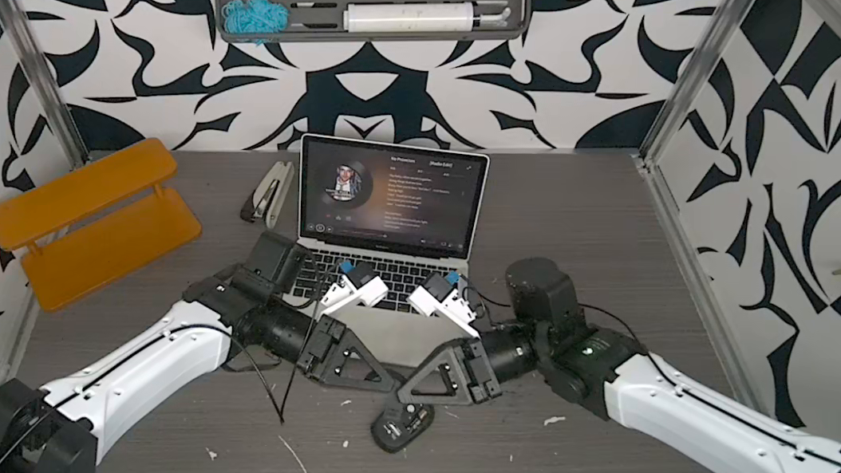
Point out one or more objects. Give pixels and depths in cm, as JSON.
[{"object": "orange two-tier stand", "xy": [82, 226], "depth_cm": 109.1}, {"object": "black silver stapler", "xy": [268, 202], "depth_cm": 110.3}, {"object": "teal scrubber ball", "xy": [259, 17], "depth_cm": 92.0}, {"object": "white roll", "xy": [412, 17], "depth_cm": 90.8}]
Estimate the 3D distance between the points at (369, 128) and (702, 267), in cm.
66.9
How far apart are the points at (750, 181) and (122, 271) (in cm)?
105.9
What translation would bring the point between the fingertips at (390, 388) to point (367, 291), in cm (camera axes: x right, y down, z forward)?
-2.4, -10.4, 2.7
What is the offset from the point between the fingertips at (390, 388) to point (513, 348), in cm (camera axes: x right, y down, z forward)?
13.3, -4.6, -1.2
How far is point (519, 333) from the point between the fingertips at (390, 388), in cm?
15.6
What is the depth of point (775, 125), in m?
0.927
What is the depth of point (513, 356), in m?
0.658
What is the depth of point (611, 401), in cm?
57.8
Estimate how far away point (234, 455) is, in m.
0.854
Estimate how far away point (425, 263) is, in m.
1.042
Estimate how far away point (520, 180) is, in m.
1.221
